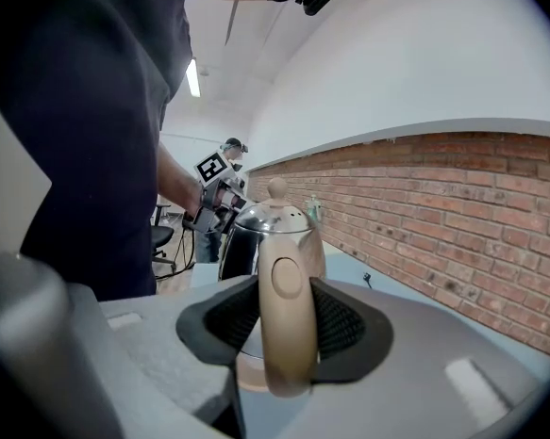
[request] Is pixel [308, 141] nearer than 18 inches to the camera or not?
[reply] nope
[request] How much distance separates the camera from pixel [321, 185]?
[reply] 40 inches
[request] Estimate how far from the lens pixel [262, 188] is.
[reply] 93 inches
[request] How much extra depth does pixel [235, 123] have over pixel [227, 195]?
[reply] 111 inches
